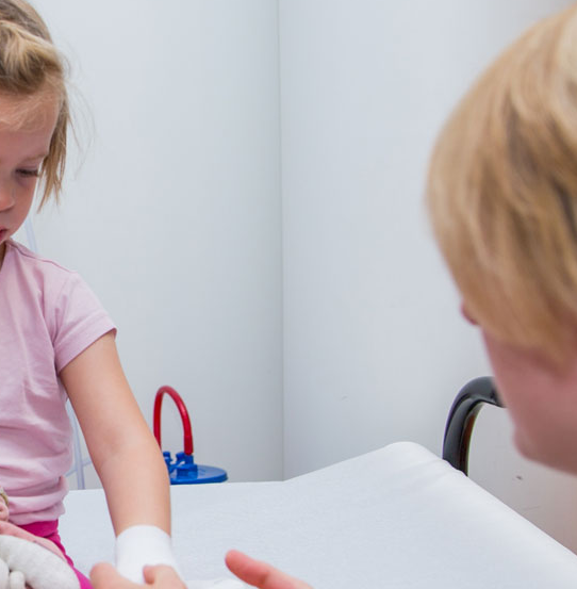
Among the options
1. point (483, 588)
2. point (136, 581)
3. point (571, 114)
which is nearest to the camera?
point (571, 114)

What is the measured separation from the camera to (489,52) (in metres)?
2.25

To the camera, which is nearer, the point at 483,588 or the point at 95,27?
the point at 483,588

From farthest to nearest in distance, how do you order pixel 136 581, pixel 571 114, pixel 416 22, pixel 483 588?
pixel 416 22 > pixel 483 588 > pixel 136 581 > pixel 571 114

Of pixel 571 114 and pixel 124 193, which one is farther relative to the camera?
pixel 124 193

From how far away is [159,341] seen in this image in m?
2.62

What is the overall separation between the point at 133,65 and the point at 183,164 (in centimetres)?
23

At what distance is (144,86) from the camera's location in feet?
8.38

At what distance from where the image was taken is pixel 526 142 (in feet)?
2.08

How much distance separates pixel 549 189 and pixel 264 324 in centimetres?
208

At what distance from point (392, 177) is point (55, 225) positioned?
28.3 inches

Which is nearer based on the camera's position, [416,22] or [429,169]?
[429,169]

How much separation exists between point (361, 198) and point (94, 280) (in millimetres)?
611

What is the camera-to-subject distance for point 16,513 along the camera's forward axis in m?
1.41

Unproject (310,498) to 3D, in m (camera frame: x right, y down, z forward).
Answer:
(0.03, 0.32, 1.93)

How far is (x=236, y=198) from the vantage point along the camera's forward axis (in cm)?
264

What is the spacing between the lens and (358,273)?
2.35 m

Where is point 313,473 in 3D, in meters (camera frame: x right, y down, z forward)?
(0.04, 0.30, 2.07)

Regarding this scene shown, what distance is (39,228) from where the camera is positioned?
2.53 m

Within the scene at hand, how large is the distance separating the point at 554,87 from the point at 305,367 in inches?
75.0

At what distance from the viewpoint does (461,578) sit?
4.96 feet

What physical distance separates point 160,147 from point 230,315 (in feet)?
1.27

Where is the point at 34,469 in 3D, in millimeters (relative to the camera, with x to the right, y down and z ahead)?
(-299, 206, 1434)
